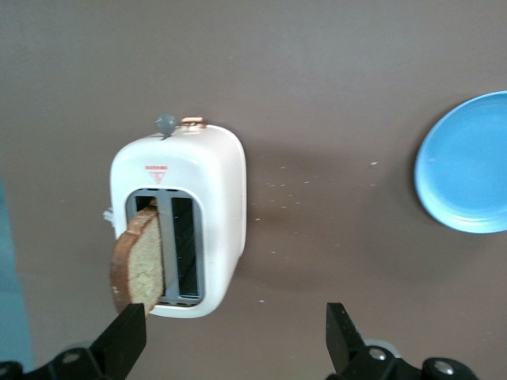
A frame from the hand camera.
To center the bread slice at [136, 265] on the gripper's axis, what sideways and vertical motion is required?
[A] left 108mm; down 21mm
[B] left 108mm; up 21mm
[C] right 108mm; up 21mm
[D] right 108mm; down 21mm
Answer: [A]
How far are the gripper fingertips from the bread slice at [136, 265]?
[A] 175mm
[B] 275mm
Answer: [A]
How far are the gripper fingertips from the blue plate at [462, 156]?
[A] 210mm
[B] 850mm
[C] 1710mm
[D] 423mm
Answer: [D]
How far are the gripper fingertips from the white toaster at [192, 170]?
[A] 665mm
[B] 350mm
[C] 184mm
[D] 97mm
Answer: [C]
